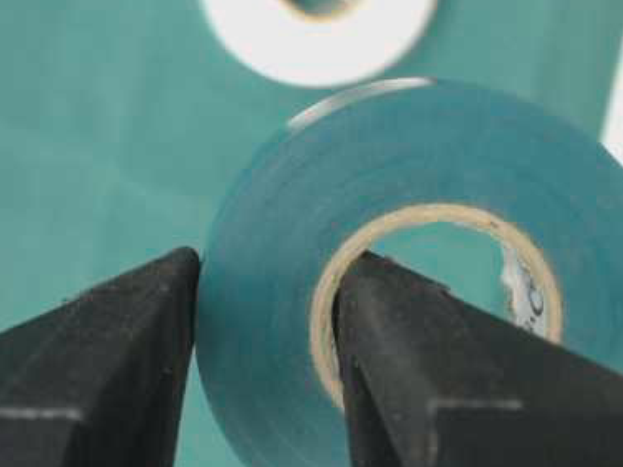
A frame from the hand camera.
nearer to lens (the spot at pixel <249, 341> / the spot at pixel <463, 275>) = The spot at pixel <249, 341>.
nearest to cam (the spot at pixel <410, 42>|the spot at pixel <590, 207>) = The spot at pixel <590, 207>.
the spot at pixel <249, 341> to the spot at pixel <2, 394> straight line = 6 cm.
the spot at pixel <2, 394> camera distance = 9 cm.
